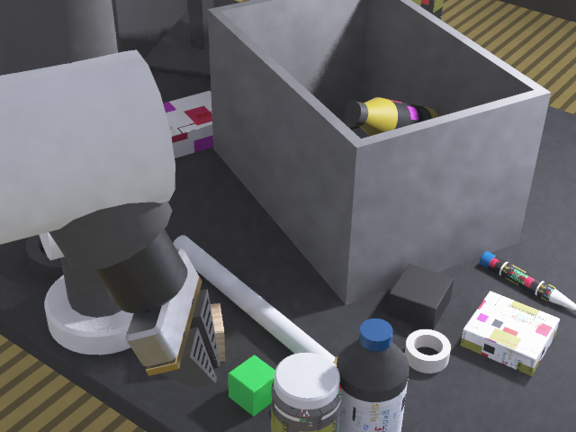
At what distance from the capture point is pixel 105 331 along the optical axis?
98.7 cm

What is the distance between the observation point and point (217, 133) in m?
1.31

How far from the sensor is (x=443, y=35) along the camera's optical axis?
117.7cm

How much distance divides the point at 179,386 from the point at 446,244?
36.7 cm

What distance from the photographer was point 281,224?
1188 millimetres

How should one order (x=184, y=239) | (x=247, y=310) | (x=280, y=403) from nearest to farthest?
(x=280, y=403), (x=247, y=310), (x=184, y=239)

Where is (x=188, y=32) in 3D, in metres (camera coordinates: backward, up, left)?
(-1.628, 0.327, 0.177)

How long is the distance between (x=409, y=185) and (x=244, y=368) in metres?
0.27

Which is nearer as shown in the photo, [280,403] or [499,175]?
[280,403]

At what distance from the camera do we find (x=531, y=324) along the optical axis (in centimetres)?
101.6

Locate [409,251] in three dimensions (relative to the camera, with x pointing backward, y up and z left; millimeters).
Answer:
(-1079, -42, -143)

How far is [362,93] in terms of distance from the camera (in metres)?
1.41

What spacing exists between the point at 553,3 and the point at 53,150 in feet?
11.80

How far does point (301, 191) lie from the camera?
1099mm

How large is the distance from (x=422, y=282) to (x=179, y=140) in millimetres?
440

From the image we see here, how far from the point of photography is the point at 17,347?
2234mm

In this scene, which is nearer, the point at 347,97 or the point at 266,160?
the point at 266,160
